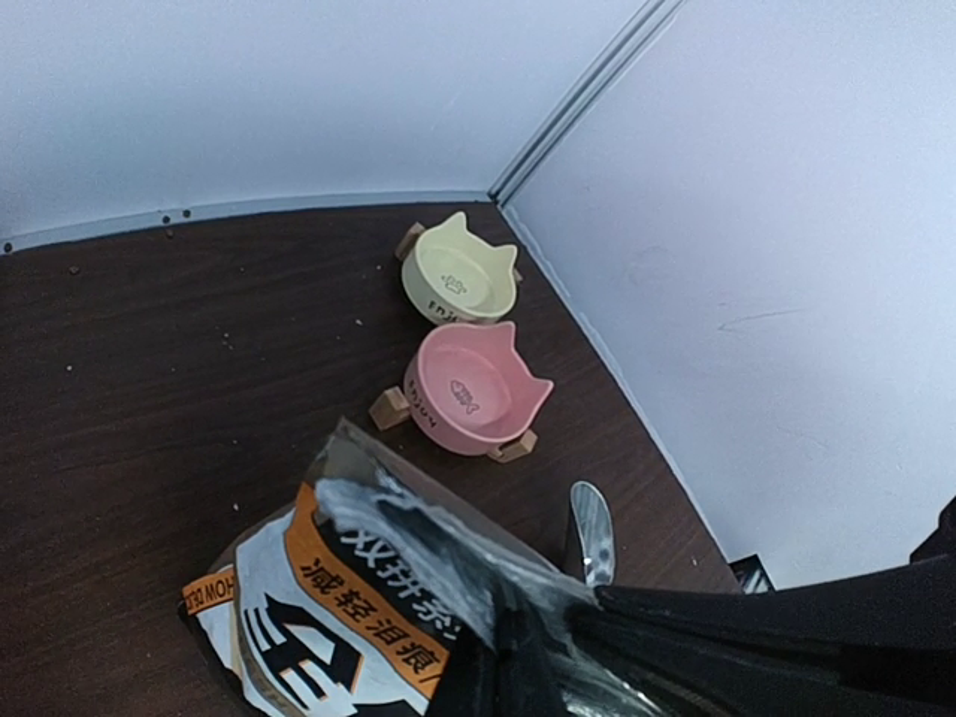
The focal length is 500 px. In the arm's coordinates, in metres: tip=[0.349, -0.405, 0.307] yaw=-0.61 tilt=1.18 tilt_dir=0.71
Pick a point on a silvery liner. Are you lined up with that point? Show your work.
Silvery liner: at (448, 545)
Spot straight below the gripper: (434, 647)
Offset right in the picture ≈ -0.016 m (as if seen from straight overhead; perspective puts the point's pixel right of the landing spot)
Offset up in the picture ≈ 0.014 m
Picture right, in the arm's axes = (cos(yaw), sin(yaw)) = (cos(-0.61), sin(-0.61)) = (0.820, -0.573)
Picture up, in the arm's axes = (-sin(yaw), cos(yaw)) = (0.573, 0.820)
Move = offset right * picture right + offset up * picture up = -0.016 * (0.820, -0.573) + 0.014 * (0.573, 0.820) = (-0.005, 0.021) m
Goal = tip + move = (0.349, -0.405) + (-0.005, 0.021) = (0.344, -0.384) m
Length of the move = sqrt((-0.005)^2 + 0.021^2) = 0.022 m
Lined up (within 0.02 m)? 0.022 >= 0.02, so no
